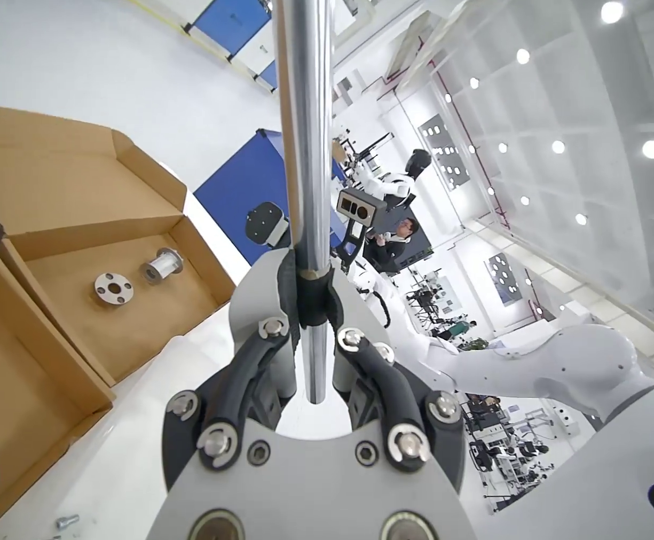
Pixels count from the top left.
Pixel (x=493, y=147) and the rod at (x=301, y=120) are 755cm apart.
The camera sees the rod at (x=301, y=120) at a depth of 8cm.
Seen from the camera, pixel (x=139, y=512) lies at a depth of 27cm.
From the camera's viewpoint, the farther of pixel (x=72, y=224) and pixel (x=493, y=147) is pixel (x=493, y=147).
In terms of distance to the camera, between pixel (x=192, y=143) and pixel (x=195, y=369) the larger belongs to pixel (x=192, y=143).
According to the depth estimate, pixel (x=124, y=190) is 45cm from the camera.
